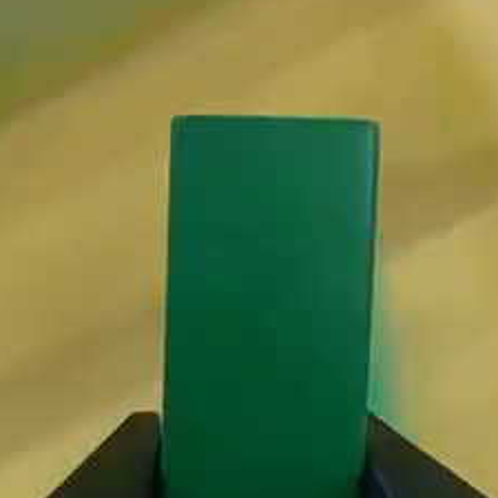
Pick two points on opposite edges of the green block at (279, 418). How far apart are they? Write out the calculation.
True size ≈ 2.2 cm
Opposite edges: (164, 415), (364, 421)
Size in the image = √((364 - 164)² + (421 - 415)²) = 200 px
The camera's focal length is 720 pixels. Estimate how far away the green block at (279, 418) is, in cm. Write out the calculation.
Distance from the camera = focal length × true size / size in the image = 720 × 2.2 / 200 = 7.9 cm
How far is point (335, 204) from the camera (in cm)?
7.8
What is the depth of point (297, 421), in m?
0.079
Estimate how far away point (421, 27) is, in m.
0.187
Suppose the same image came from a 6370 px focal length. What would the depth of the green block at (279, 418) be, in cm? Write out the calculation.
Distance from the camera = focal length × true size / size in the image = 6370 × 2.2 / 200 = 70.1 cm
